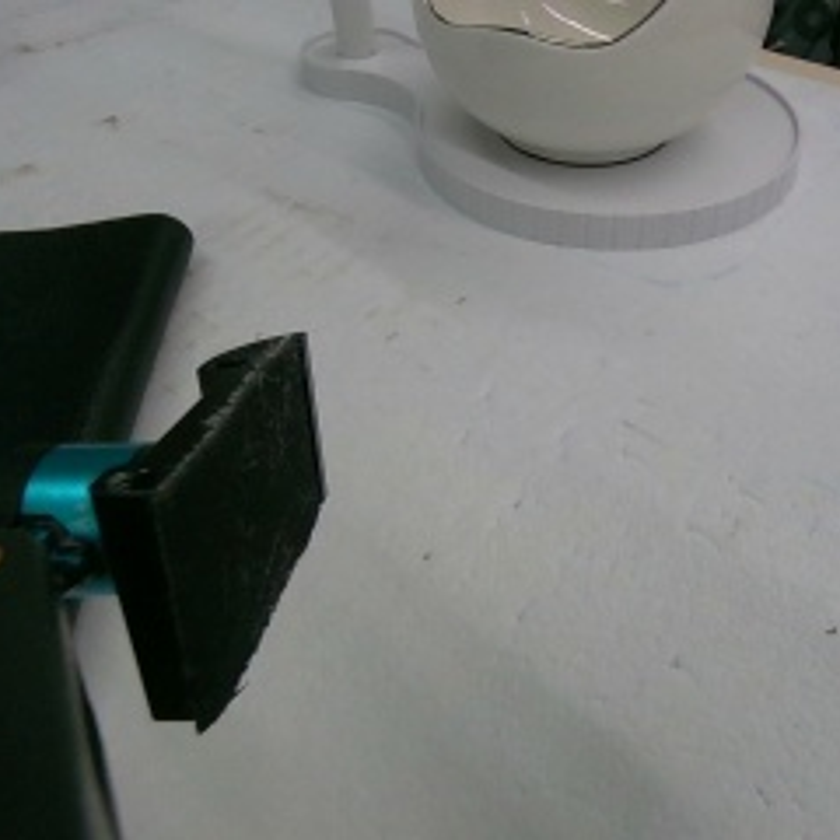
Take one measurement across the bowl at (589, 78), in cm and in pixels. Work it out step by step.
Actual span ~ 10.8 cm
Edge pixels: (442, 82), (736, 82)
Span in the image = 736 - 442 = 294 px
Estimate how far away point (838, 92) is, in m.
0.387
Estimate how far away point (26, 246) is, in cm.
25.6
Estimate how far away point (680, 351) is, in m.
0.246
